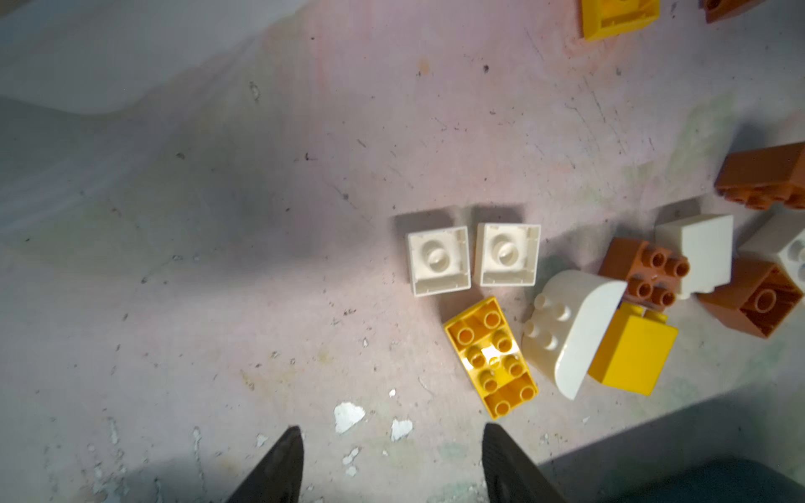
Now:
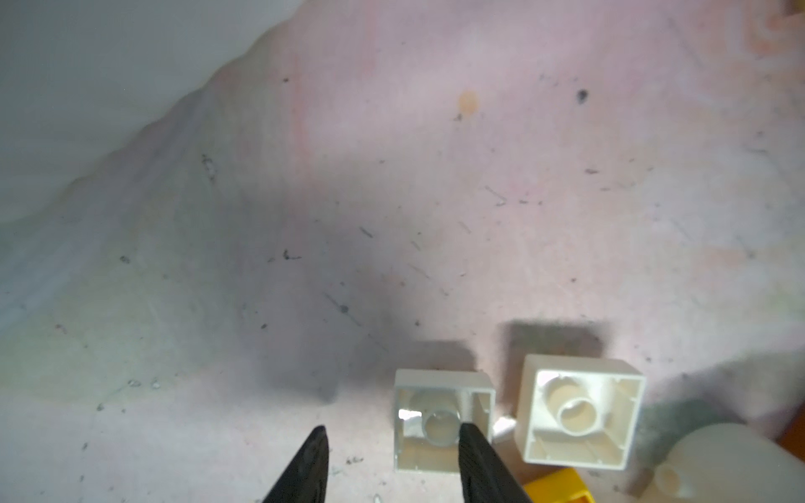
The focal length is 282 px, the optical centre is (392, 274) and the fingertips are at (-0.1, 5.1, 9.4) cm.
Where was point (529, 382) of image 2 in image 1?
[480, 239]
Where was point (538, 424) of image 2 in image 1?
[486, 265]
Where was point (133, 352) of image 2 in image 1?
[179, 231]
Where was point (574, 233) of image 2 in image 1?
[484, 149]
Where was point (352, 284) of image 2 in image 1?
[351, 179]
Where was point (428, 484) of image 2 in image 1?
[400, 326]
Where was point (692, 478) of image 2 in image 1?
[551, 296]
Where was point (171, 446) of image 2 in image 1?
[205, 311]
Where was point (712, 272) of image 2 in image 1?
[556, 176]
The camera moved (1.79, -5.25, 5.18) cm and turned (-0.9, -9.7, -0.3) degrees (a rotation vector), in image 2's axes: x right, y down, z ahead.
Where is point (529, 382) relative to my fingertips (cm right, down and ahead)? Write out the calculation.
Match in image 1: (480, 239)
Lens distortion: small, but non-square pixels can throw off triangulation
Depth ≈ 9.3 cm
Right of the camera ≈ 4.5 cm
Down from the camera ≈ 3.3 cm
Offset = (right, down, depth) - fingertips = (4.5, 3.3, 9.3) - (-0.1, 5.1, 9.4) = (4.6, -1.8, -0.1) cm
Between the fingers? maybe
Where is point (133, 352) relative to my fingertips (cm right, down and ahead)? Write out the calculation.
Match in image 1: (179, 231)
Lens distortion: small, but non-square pixels can throw off triangulation
Depth ≈ 11.1 cm
Right of the camera ≈ -10.2 cm
Down from the camera ≈ 2.8 cm
Offset = (right, down, depth) - fingertips = (-10.2, 2.8, 11.1) - (-0.1, 5.1, 9.4) = (-10.1, -2.3, 1.7) cm
Between the fingers? no
